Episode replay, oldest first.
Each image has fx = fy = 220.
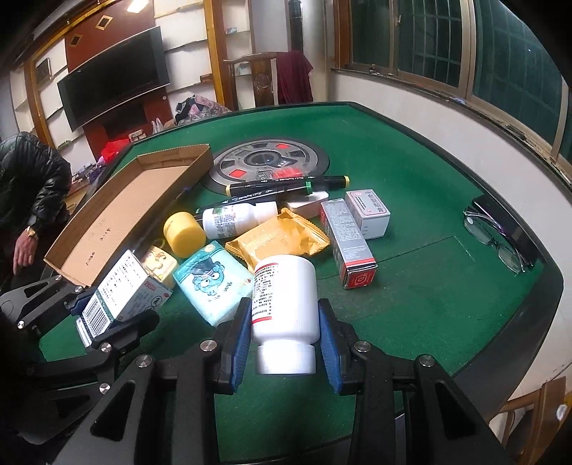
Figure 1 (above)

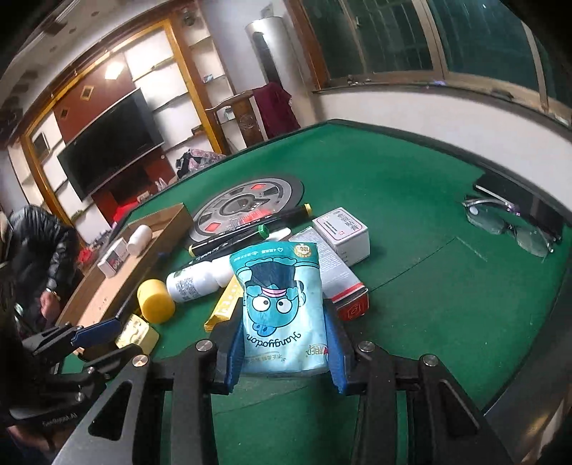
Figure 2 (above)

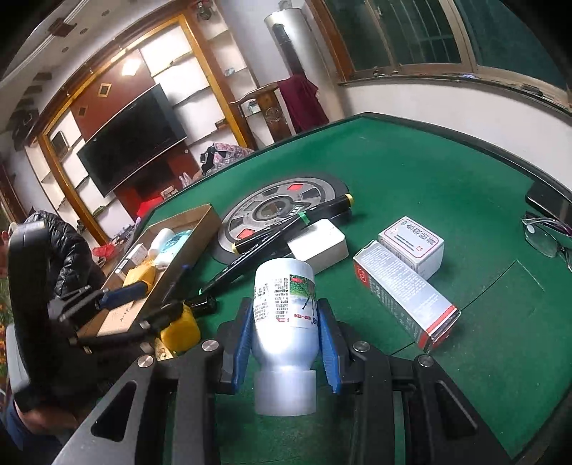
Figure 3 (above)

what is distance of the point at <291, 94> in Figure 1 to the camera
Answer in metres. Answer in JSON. {"result_m": 1.084}
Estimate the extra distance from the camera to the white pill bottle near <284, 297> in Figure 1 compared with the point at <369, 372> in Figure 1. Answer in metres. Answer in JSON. {"result_m": 0.043}
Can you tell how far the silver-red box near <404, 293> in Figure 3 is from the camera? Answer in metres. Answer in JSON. {"result_m": 0.126}
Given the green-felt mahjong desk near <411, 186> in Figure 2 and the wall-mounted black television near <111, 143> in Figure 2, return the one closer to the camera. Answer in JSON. {"result": "green-felt mahjong desk"}
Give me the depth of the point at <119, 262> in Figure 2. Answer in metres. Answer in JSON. {"result_m": 0.346}
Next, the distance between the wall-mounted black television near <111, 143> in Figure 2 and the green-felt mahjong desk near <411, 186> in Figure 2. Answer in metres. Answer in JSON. {"result_m": 2.483}
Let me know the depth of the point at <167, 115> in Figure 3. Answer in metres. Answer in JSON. {"result_m": 1.638}
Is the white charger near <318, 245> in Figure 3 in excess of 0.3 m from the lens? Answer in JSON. {"result": false}
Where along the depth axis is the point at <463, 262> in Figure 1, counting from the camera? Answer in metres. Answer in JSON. {"result_m": 0.192}
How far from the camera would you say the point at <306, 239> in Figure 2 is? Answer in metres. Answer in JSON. {"result_m": 0.199}
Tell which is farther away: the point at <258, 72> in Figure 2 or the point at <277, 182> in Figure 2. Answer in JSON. {"result": "point at <258, 72> in Figure 2"}
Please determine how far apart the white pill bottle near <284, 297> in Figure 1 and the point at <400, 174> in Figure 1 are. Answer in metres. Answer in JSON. {"result_m": 0.330}
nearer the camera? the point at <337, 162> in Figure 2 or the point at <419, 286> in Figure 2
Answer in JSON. {"result": "point at <419, 286> in Figure 2"}
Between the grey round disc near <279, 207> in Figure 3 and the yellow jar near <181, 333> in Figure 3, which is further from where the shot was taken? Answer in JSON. {"result": "grey round disc"}
